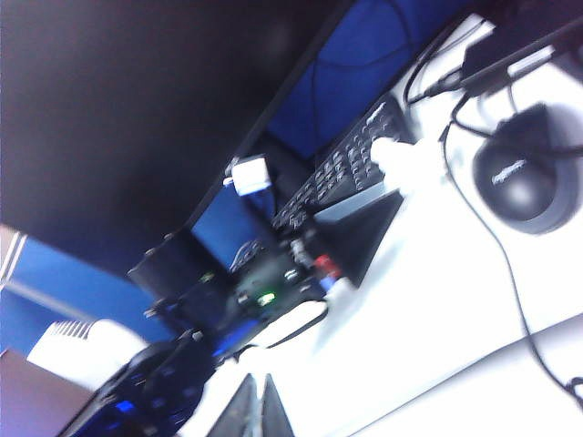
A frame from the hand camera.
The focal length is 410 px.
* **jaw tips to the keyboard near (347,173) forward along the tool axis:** 0.395m
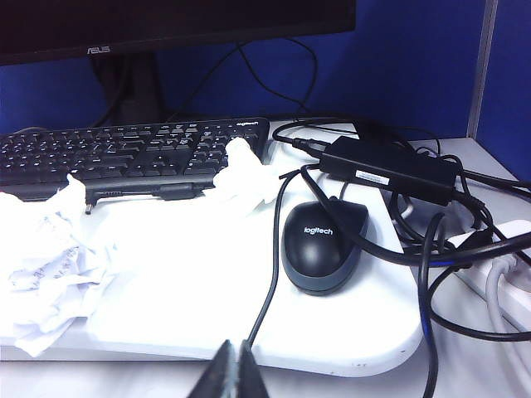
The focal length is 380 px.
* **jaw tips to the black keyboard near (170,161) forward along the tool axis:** 0.331m
